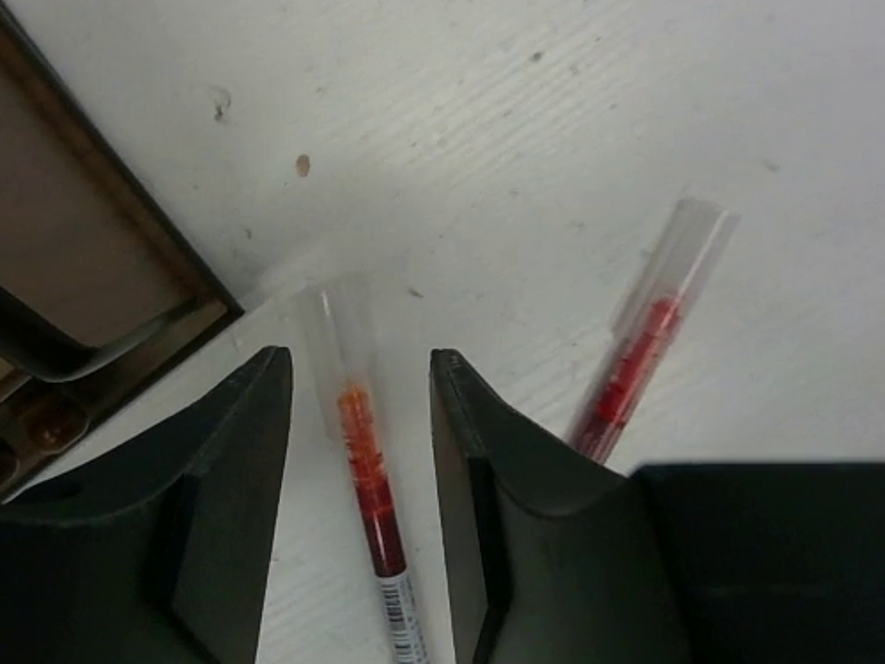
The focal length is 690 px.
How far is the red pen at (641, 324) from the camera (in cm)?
19.6
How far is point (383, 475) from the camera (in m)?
0.195
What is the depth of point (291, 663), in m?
0.204
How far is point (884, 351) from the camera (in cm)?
19.9
